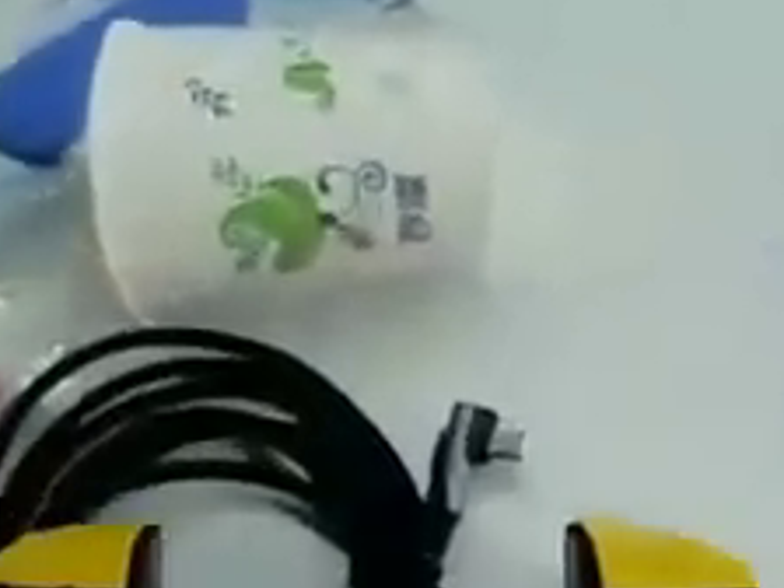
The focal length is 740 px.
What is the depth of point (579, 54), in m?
0.223
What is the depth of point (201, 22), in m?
0.251
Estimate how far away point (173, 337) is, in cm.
16.5
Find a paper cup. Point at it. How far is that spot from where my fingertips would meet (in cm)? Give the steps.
Where the fingertips would meet: at (407, 494), depth ~ 12.8 cm
Paper cup: at (260, 162), depth ~ 14.6 cm
Ahead = object depth - fingertip depth = 14.6 - 12.8 = 1.8 cm
Right of the fingertips ~ -2.8 cm
Down from the fingertips ~ -6.1 cm
Straight-line distance = sqrt(ahead**2 + right**2 + down**2) = sqrt(1.8**2 + (-2.8)**2 + (-6.1)**2) = 6.9 cm
